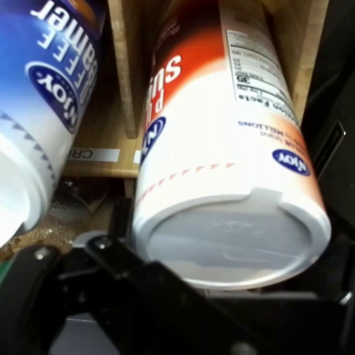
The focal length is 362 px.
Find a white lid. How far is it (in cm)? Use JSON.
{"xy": [230, 236], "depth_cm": 13.1}
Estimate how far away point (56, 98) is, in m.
0.15
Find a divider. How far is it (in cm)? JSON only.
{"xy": [125, 74], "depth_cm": 21.2}
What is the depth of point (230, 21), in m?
0.18
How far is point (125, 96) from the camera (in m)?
0.22
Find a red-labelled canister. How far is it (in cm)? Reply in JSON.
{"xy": [230, 142], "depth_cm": 12.6}
